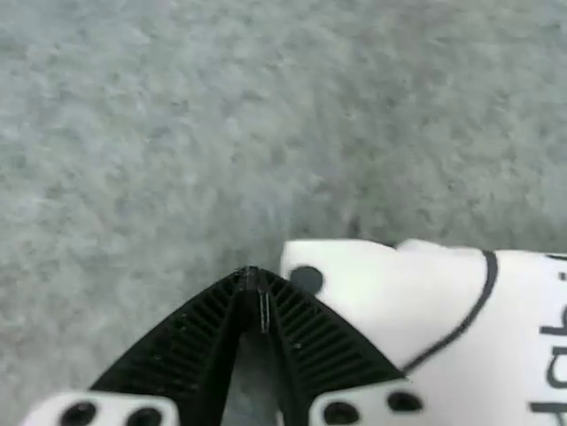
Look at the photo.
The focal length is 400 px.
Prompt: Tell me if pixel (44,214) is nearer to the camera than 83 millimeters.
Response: No.

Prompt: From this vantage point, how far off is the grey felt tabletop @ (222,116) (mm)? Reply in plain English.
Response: From the lens, the grey felt tabletop @ (222,116) is about 126 millimeters away.

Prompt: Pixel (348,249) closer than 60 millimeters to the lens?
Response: No.

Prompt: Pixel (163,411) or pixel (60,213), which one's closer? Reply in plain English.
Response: Between pixel (60,213) and pixel (163,411), the one more in the foreground is pixel (163,411).

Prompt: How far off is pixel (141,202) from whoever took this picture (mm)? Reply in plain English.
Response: From the viewpoint of this photo, pixel (141,202) is 119 millimeters away.

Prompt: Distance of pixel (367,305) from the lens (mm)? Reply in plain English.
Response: The distance between the lens and pixel (367,305) is 119 millimeters.

